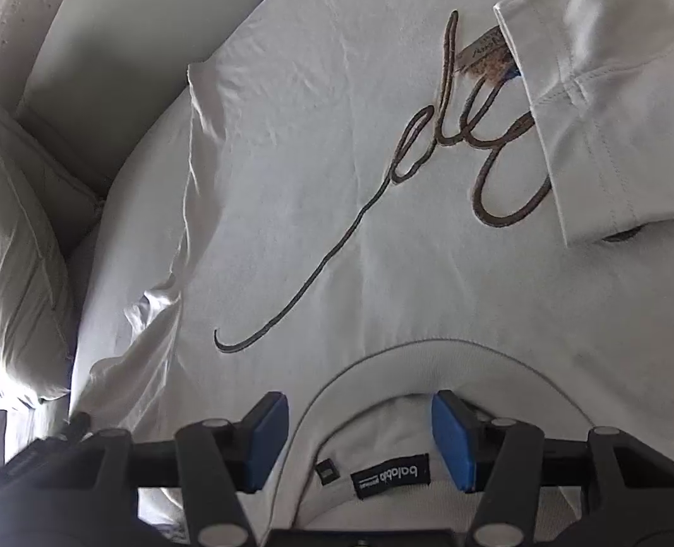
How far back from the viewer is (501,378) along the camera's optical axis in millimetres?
146

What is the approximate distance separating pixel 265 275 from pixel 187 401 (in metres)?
0.10

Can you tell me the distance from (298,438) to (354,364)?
4.6 cm

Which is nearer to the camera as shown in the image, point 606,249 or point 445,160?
point 606,249

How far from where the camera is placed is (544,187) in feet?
0.53

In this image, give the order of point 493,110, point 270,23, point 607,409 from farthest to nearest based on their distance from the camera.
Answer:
point 270,23, point 493,110, point 607,409

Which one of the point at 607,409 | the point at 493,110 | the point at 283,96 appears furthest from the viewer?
the point at 283,96

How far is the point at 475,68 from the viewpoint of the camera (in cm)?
21.3

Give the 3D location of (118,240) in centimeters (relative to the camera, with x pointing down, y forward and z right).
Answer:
(-4.7, 59.0, -29.8)

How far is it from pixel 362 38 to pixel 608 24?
18.8 centimetres

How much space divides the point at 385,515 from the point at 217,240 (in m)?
0.26

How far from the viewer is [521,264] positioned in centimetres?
15.7

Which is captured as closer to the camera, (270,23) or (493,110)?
(493,110)

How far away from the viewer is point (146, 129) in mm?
703

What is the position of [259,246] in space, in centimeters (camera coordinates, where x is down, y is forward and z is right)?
(-1.8, 30.2, -5.0)

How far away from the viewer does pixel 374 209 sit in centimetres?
23.0

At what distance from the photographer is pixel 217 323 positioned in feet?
1.00

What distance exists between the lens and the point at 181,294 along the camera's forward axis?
367 millimetres

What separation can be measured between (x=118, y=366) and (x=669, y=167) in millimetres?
395

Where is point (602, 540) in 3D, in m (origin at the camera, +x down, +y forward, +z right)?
(0.036, 0.048, 0.035)

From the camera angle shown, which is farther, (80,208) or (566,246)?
(80,208)

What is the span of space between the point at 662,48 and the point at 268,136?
0.28 meters

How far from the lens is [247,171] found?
0.36 metres
